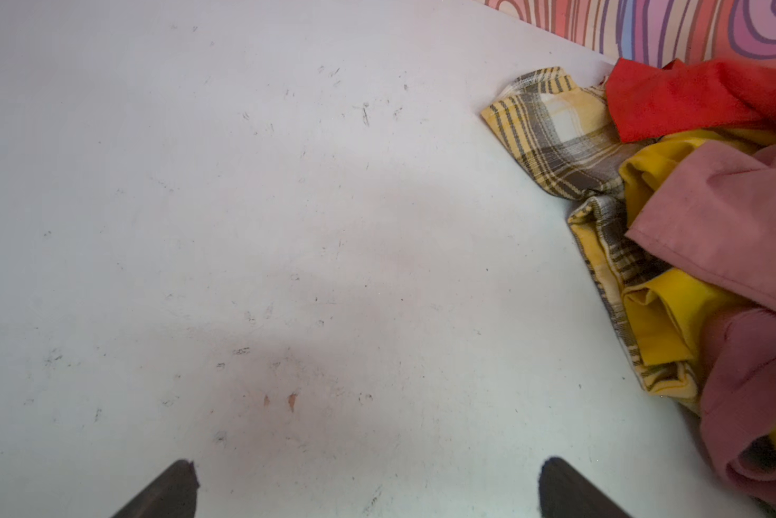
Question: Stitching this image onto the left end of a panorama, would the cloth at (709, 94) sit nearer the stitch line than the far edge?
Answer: yes

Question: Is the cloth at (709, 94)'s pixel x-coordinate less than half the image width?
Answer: no

